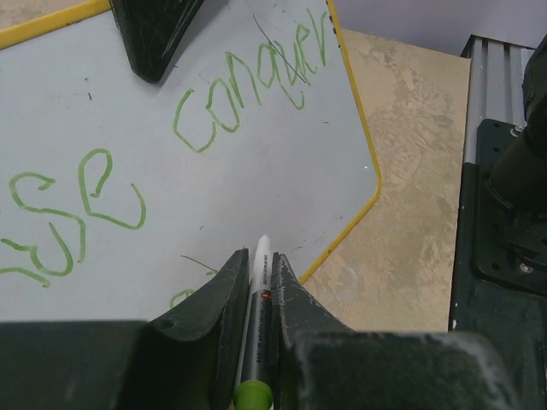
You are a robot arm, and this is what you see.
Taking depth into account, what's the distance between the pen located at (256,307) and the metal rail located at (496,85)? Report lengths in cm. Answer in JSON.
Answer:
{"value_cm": 46.5}
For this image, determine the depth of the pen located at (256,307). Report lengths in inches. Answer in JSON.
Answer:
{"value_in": 4.4}
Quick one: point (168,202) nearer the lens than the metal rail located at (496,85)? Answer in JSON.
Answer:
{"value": true}
